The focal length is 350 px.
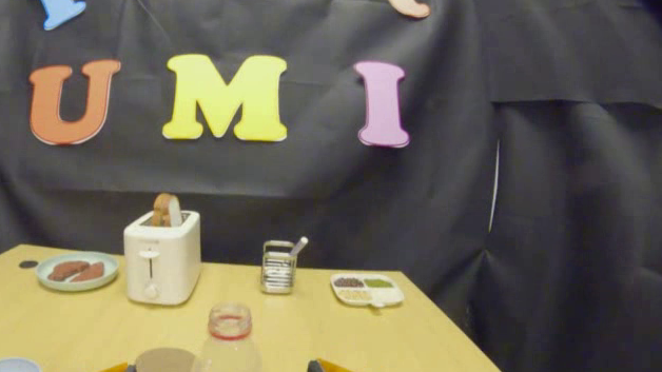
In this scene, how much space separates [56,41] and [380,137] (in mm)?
1111

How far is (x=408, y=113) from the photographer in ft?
3.307

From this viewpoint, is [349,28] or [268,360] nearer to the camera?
[268,360]

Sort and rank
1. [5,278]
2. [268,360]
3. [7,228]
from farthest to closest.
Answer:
[7,228]
[5,278]
[268,360]

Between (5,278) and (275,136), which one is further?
(275,136)

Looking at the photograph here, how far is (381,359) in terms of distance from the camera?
1.551 feet

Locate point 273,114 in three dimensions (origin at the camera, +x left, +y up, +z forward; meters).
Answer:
(0.148, 0.229, 0.934)

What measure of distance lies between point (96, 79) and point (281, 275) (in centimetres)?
86.1

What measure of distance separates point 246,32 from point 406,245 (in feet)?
2.821

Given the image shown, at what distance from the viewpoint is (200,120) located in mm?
898

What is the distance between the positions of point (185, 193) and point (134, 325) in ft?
1.610

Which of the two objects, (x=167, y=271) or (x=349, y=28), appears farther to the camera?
(x=349, y=28)

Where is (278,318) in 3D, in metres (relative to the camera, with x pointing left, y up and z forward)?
(0.083, -0.267, 0.563)

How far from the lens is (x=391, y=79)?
3.265 feet

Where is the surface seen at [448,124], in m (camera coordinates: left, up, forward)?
(-0.382, 0.226, 1.042)

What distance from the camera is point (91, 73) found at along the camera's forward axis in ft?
2.731

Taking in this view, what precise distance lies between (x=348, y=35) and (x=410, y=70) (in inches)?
8.61

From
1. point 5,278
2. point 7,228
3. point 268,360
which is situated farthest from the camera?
point 7,228

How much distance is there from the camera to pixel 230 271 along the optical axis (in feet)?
2.414

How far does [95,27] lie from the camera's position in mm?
835

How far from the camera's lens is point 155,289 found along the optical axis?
533mm

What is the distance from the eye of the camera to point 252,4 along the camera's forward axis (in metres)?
0.935

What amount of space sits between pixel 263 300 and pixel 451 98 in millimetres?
893
